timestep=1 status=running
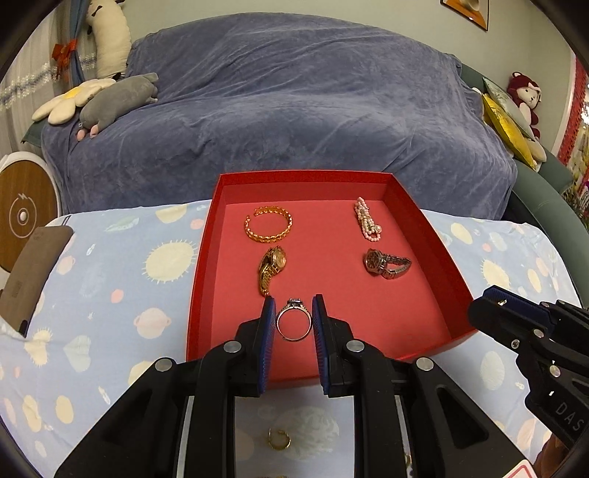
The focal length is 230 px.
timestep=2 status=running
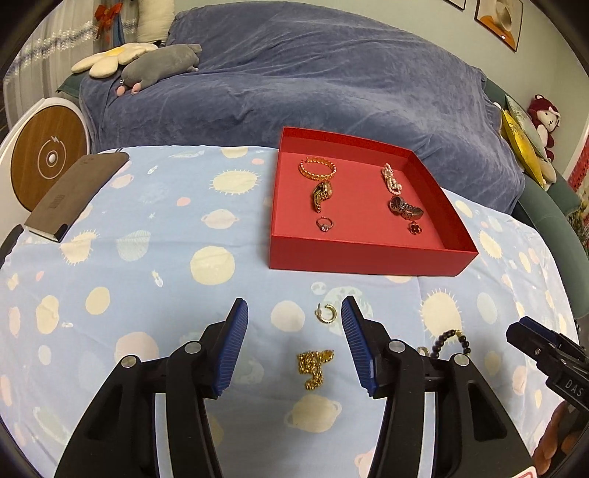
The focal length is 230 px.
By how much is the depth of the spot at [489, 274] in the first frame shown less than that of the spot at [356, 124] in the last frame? 43.6 centimeters.
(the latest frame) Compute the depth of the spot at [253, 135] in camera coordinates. ~71.9 centimeters.
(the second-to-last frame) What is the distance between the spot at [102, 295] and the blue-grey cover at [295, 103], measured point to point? ~77.2 centimeters.
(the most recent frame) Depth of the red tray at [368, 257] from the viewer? ~20.6 centimeters.
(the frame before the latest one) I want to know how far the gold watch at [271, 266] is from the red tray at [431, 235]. ~17.7 centimeters.
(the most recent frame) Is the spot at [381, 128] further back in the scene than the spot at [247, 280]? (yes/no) Yes.
